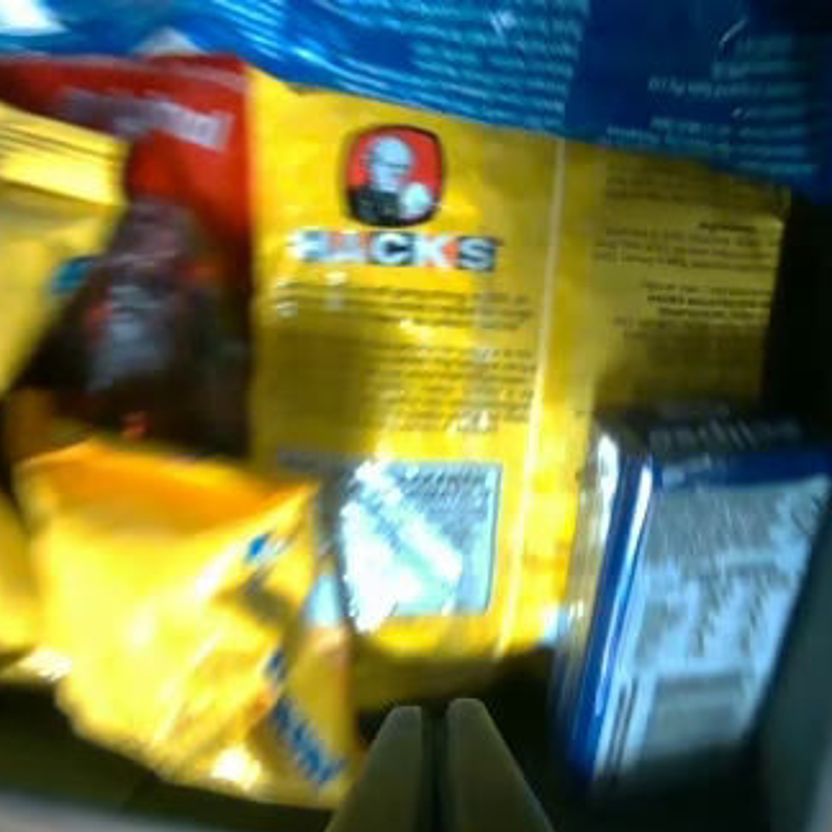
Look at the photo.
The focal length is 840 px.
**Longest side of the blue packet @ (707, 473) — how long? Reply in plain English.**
The longest visible dimension of the blue packet @ (707, 473) is 7.3 centimetres.

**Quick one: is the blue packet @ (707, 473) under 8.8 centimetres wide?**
yes

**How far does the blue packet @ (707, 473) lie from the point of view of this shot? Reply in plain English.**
The depth of the blue packet @ (707, 473) is 13.6 centimetres.

